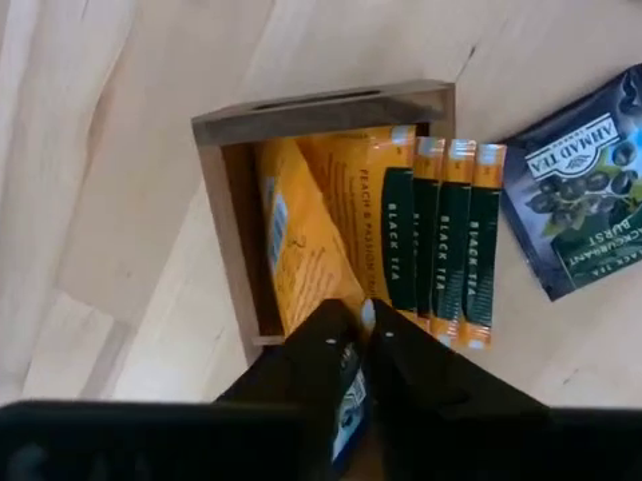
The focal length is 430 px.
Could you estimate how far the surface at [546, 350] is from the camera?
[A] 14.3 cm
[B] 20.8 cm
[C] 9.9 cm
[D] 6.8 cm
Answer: [B]
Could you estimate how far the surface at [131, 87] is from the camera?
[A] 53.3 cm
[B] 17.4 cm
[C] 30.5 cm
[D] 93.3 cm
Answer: [B]
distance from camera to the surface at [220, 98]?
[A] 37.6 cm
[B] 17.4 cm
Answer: [B]
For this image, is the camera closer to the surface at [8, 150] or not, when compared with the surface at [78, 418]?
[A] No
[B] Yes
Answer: [A]
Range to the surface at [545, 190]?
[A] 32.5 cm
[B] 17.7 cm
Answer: [B]
